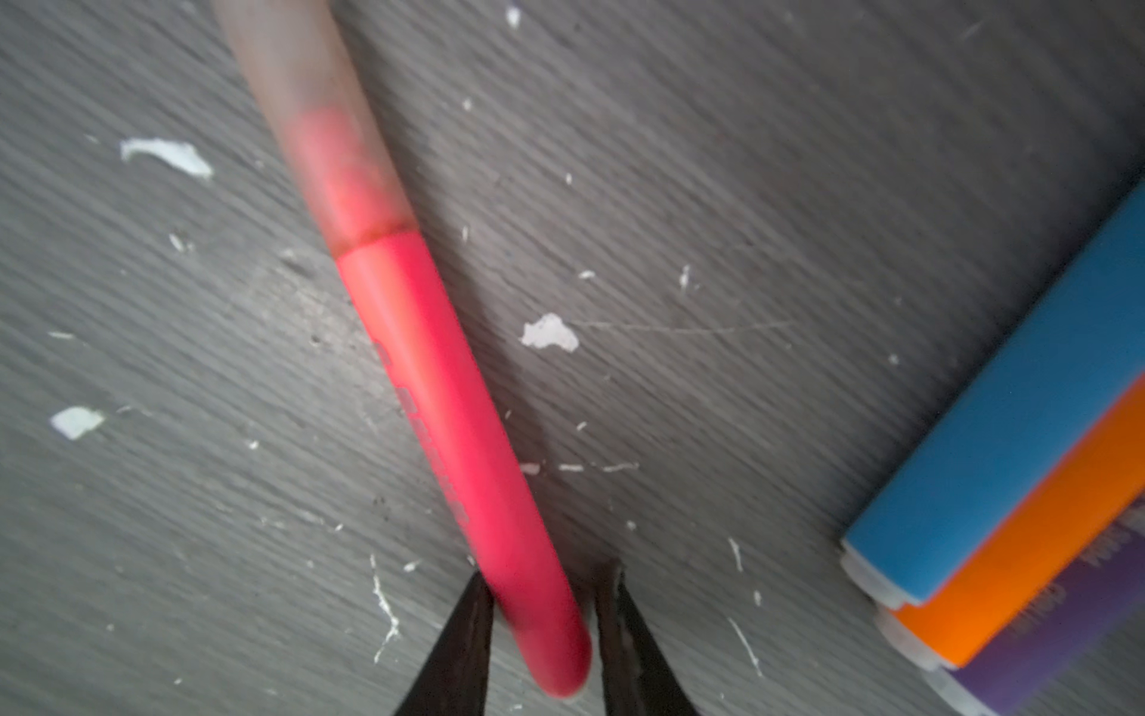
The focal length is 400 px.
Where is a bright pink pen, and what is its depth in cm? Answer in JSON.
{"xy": [284, 38], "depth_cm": 5.9}
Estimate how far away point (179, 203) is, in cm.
7.5
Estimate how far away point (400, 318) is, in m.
0.07
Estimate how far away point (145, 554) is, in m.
0.10
